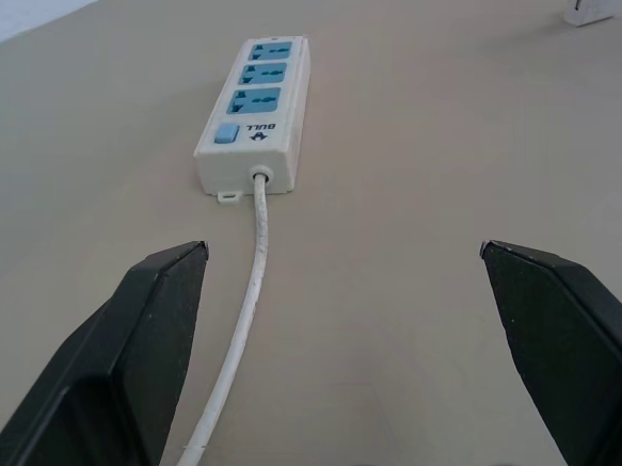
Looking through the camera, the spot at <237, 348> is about 7.1 inches away.
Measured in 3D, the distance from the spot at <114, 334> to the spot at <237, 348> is 4.9 inches.
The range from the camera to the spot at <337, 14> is 18.4 inches.
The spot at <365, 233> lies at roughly 9.2 inches from the camera.
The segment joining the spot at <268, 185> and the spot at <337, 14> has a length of 12.2 inches.
